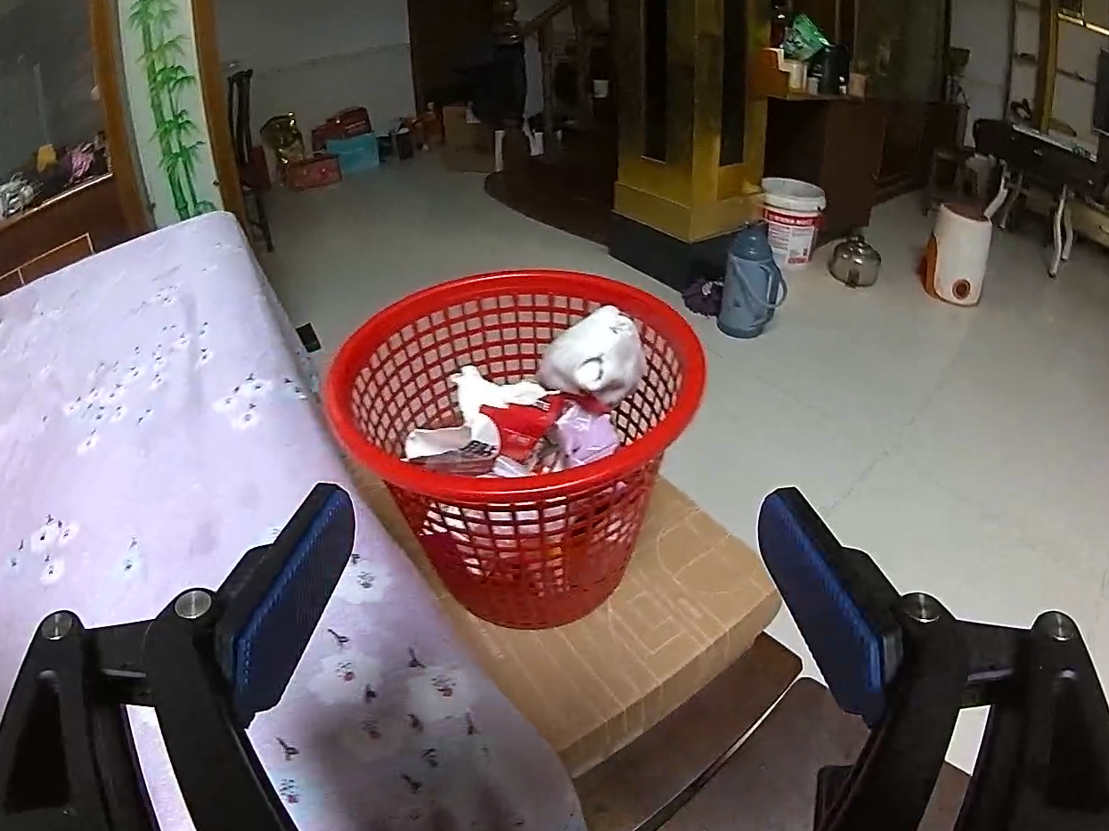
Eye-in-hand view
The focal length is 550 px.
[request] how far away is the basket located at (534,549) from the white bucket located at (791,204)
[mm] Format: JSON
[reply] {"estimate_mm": 2162}
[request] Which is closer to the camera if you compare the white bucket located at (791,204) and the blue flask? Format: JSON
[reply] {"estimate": "blue flask"}
